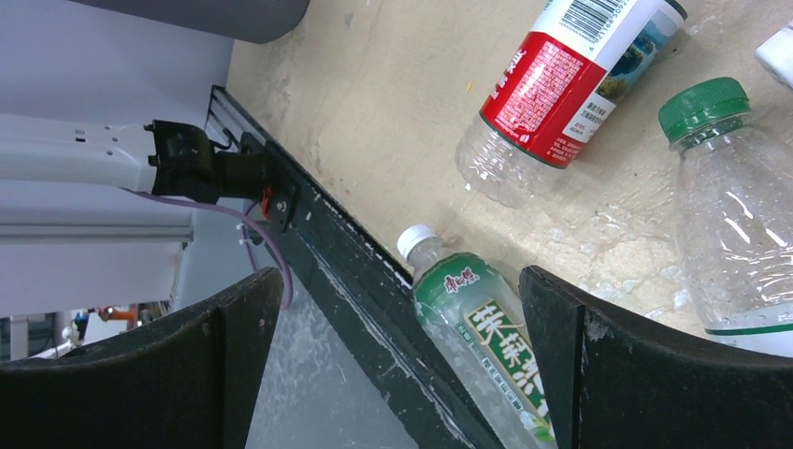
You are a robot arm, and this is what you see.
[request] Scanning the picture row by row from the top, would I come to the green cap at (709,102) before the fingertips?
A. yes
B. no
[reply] A
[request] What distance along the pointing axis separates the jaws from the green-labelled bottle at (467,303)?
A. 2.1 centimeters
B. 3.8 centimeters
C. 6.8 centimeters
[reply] B
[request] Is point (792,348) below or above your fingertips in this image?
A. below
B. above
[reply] A
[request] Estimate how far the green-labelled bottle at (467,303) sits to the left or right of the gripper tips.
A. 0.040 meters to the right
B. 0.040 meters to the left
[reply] A
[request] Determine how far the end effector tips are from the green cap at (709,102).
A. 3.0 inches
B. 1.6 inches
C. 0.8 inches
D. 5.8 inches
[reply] D
